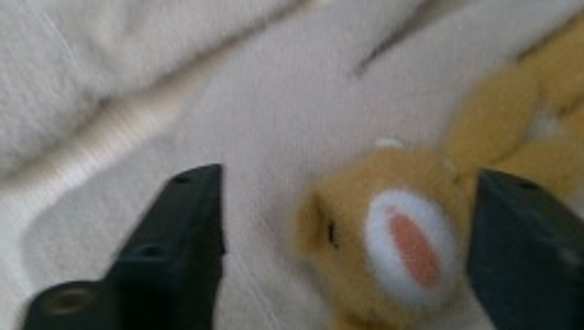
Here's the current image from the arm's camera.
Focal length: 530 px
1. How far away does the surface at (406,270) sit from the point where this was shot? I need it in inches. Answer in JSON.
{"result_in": 4.3}
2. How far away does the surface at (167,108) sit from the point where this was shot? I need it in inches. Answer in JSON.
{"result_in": 6.3}
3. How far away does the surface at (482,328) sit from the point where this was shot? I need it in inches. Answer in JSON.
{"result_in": 5.3}
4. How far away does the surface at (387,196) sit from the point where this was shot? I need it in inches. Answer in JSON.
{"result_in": 4.5}
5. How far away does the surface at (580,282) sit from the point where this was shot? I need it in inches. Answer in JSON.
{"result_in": 2.6}
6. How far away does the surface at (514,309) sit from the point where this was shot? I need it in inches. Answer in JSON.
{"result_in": 3.2}
